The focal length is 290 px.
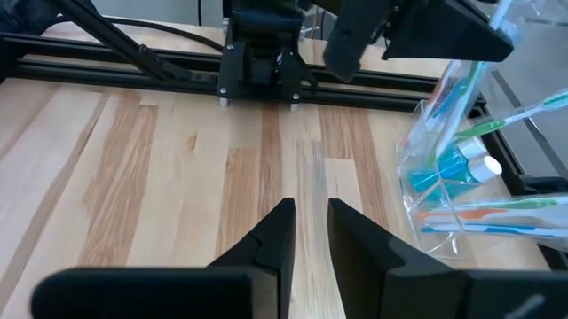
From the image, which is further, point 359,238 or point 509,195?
point 509,195

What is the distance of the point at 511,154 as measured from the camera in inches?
16.85

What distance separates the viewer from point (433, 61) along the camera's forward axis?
1.881 feet

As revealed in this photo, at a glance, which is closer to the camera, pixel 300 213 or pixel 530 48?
pixel 300 213

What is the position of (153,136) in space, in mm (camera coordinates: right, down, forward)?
(-176, -32, 384)

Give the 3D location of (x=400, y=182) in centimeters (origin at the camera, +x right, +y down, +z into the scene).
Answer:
(16.0, 3.1, 39.4)

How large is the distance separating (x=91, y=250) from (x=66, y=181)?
9.6 cm

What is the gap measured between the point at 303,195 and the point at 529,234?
221 millimetres

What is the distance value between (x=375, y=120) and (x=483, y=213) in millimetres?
231

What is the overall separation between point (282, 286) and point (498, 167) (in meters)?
0.33

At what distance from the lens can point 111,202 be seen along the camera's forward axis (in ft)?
1.06

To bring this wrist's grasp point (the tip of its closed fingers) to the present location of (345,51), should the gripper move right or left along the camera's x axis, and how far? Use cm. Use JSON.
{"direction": "right", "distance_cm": 2.2}

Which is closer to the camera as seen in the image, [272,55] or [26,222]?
[26,222]

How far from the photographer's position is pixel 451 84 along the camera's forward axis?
1.215ft

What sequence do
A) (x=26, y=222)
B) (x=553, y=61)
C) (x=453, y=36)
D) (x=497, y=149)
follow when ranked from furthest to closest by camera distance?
1. (x=553, y=61)
2. (x=497, y=149)
3. (x=26, y=222)
4. (x=453, y=36)

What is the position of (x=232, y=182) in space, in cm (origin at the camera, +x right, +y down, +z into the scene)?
(-6.4, 2.7, 36.0)

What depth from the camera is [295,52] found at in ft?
1.48

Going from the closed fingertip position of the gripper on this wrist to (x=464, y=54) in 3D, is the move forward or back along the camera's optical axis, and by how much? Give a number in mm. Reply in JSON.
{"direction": "forward", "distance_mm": 83}

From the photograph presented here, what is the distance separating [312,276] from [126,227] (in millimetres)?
209

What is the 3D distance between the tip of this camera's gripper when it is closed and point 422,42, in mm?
155

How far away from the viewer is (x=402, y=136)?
449 mm

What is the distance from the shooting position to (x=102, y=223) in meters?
0.31

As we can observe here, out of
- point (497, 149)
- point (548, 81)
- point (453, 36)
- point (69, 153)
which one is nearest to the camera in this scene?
point (453, 36)

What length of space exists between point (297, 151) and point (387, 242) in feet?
1.10

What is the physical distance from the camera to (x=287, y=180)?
1.224 ft

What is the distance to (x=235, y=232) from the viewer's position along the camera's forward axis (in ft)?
1.06

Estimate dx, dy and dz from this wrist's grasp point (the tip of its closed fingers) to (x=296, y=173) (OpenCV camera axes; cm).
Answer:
(0.6, -0.2, 27.2)
